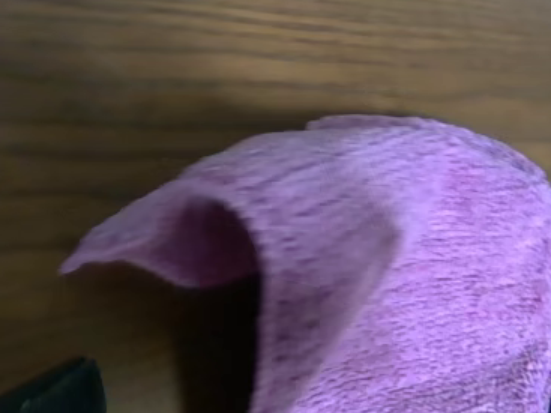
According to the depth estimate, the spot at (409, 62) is 21.8 cm from the camera.
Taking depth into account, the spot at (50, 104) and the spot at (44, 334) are 6.3 cm apart.
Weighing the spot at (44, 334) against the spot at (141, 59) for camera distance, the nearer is the spot at (44, 334).
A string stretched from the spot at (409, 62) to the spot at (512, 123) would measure 7.1 cm.
